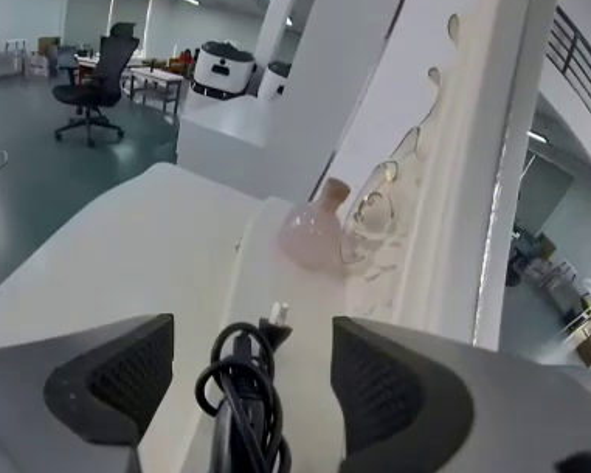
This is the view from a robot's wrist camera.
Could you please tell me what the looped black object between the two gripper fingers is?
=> It is a bundled black cable with a plug.
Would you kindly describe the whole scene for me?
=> A gripper with dark pads reaches towards a white surface, where a bundled black cable and a rounded pink vessel sit near an ornate white frame. Behind them is a large room with a grey-green floor, an office chair, tables and some white and black equipment.
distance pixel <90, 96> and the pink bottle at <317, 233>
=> They're about 96.0 inches apart.
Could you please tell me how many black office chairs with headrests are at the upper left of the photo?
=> There is one black office chair with a headrest there.
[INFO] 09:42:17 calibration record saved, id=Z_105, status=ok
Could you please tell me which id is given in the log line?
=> The id given in the log line is Z_105.
